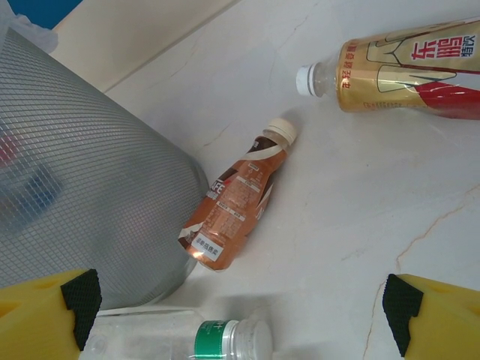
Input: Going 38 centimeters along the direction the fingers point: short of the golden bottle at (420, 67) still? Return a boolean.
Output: False
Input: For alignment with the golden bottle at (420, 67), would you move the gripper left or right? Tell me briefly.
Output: To line up with the golden bottle at (420, 67), the gripper must shift right.
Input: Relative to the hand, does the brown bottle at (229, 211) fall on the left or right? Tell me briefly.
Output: For alignment with the brown bottle at (229, 211), the direction of travel is left.
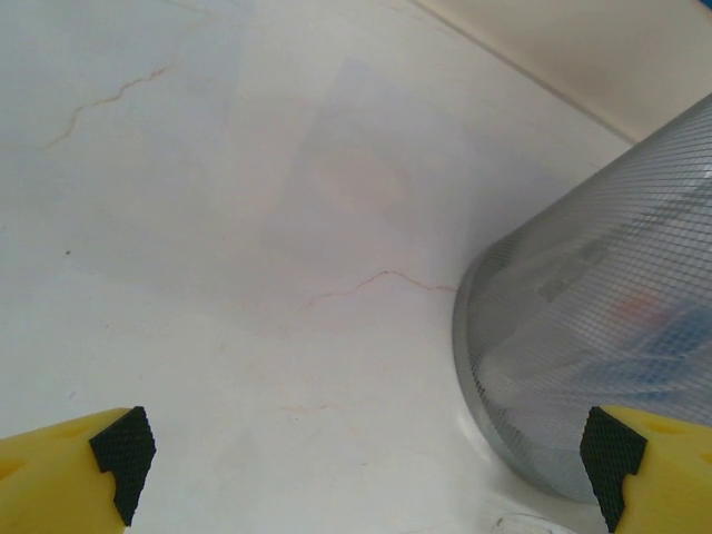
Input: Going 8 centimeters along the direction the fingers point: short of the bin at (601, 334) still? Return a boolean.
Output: True
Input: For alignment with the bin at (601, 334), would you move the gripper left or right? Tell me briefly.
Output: To line up with the bin at (601, 334), the gripper must shift right.
